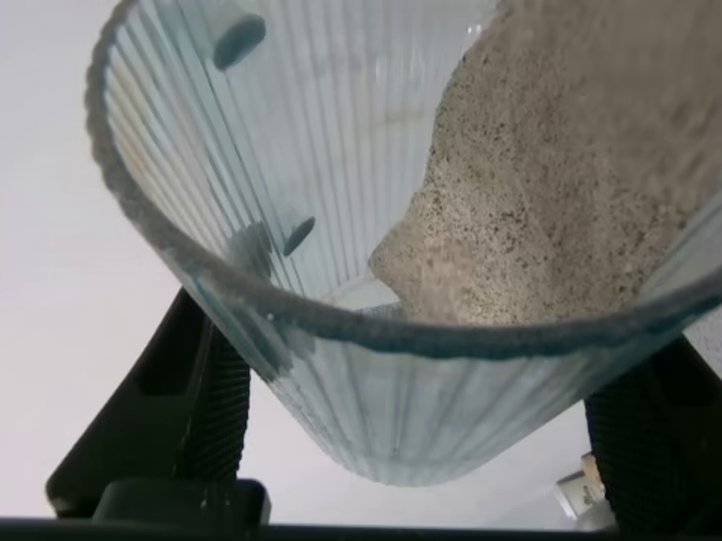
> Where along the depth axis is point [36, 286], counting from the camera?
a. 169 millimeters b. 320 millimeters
b. 320 millimeters
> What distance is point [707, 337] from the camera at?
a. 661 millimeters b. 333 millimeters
b. 333 millimeters
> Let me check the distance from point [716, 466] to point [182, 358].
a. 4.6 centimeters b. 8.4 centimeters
b. 8.4 centimeters
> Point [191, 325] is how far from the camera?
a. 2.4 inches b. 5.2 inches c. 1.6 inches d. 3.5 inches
d. 3.5 inches
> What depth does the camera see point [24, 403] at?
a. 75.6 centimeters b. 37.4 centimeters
b. 37.4 centimeters
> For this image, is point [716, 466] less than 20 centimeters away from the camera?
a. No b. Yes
b. Yes
